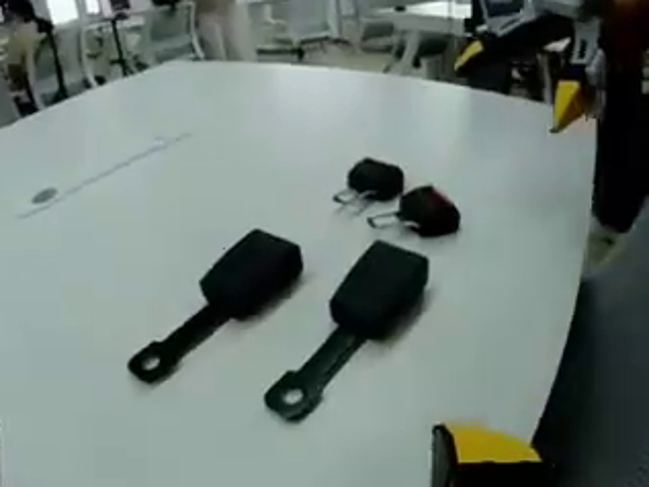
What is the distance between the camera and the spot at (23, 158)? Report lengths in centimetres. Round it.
58

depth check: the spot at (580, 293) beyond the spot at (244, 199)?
No.

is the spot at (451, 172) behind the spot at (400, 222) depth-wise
Yes.

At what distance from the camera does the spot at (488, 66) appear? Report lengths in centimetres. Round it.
38

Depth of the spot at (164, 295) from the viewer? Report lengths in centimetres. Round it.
34

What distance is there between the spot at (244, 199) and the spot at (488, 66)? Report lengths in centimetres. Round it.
29

